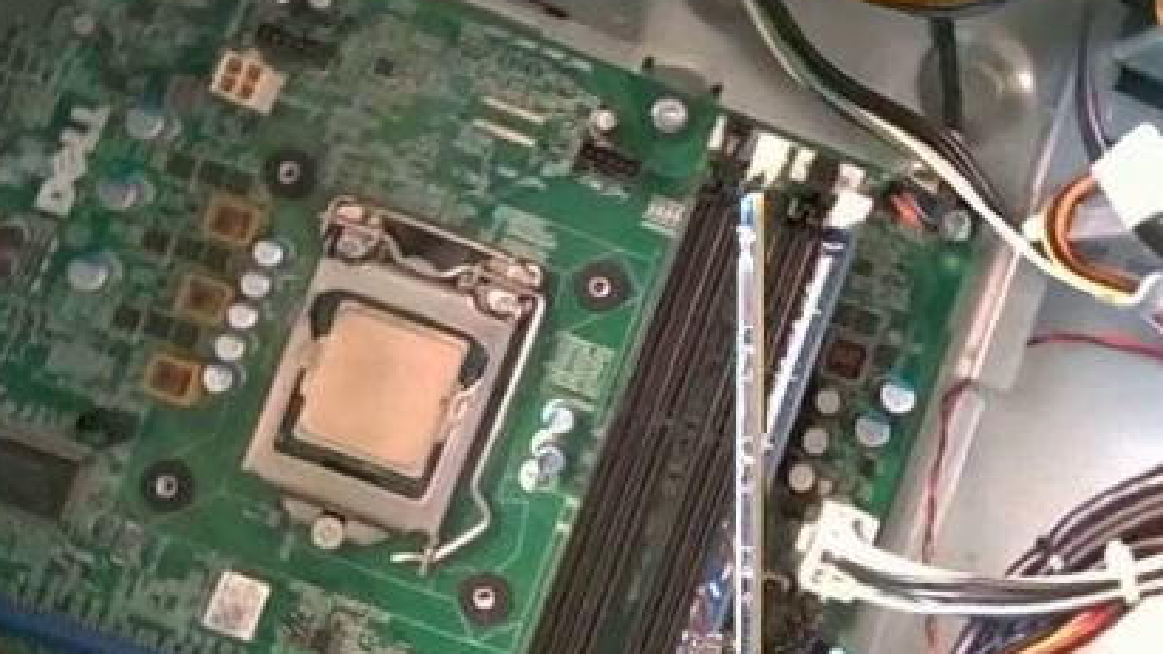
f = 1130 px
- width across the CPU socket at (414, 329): 0.050 metres
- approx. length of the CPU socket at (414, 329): 0.072 metres
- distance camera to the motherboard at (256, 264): 0.254 metres
